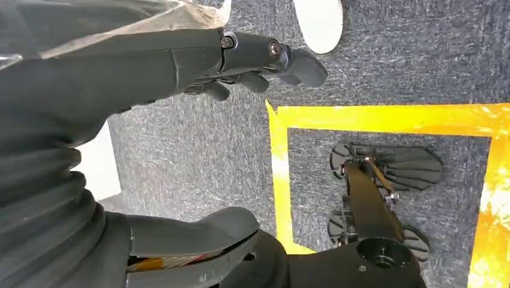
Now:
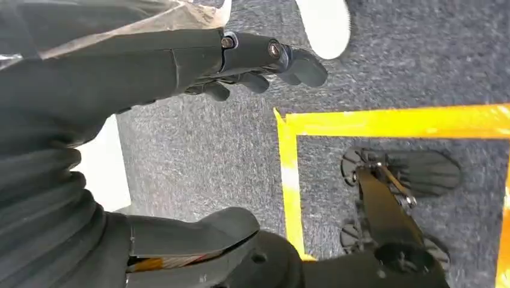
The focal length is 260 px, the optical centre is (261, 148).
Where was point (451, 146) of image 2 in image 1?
[435, 143]
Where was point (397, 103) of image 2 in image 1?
[386, 99]
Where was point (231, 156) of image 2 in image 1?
[223, 146]
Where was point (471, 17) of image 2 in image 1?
[459, 18]
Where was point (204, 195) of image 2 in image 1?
[195, 184]
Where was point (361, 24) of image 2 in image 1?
[354, 19]
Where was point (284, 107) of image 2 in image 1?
[276, 99]
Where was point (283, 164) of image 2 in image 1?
[274, 156]
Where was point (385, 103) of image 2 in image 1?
[374, 99]
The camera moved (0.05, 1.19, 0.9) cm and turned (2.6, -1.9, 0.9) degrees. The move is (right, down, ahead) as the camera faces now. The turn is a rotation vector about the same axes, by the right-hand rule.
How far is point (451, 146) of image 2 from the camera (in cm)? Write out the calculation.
Same point in image 1: (435, 143)
Lens distortion: small
Corrected for the turn = (435, 143) rotated by (-2.6, 1.9, -0.9) degrees = (448, 152)
Parallax in y = 152 − 146 = 6 px, too small to triangulate
Estimated depth ≈ 55.6 cm
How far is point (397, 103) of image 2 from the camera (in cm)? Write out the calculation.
Same point in image 1: (386, 99)
Lens distortion: small
Corrected for the turn = (386, 99) rotated by (-2.6, 1.9, -0.9) degrees = (395, 108)
Parallax in y = 108 − 103 = 5 px, too small to triangulate
Estimated depth ≈ 60.4 cm
